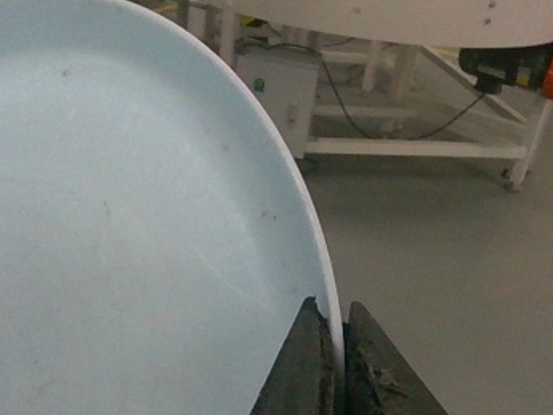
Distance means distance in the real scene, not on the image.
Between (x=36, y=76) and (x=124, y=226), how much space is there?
45mm

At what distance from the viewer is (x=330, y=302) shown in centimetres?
9.5

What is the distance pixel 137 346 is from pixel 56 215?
36mm

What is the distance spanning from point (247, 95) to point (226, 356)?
1.88 inches

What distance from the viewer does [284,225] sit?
11.4cm

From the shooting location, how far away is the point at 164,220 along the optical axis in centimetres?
13.1

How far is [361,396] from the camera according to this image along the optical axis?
0.08 meters

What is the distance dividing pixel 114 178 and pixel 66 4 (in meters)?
0.04

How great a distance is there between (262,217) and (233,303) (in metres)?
0.02

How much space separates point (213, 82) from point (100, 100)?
3.2 cm

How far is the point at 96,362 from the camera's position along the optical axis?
0.13m

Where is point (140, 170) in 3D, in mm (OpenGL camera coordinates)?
(-29, 8, -135)

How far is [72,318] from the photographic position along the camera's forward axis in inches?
5.21

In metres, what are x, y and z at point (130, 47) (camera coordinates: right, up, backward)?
(-0.032, 0.035, -0.138)

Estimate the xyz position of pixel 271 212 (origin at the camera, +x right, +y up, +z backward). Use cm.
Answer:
(-0.1, -0.1, -11.8)

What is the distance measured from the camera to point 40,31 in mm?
144

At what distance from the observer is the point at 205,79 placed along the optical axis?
0.13m

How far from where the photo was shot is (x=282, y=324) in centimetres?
11.2
